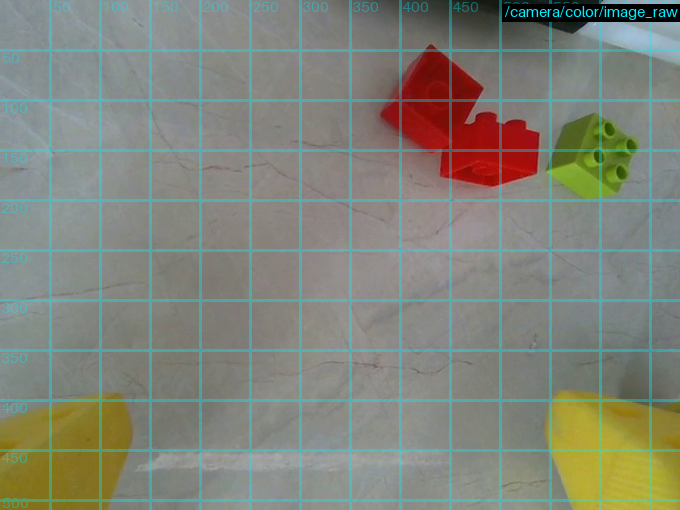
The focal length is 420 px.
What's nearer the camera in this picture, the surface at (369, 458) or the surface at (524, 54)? The surface at (369, 458)
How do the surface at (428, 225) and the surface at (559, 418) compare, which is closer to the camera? The surface at (559, 418)
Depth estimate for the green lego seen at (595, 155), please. 20.9 cm
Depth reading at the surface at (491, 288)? 21.2 cm
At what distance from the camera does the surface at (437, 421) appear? 20.1 cm
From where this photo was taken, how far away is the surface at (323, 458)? 18.4 cm
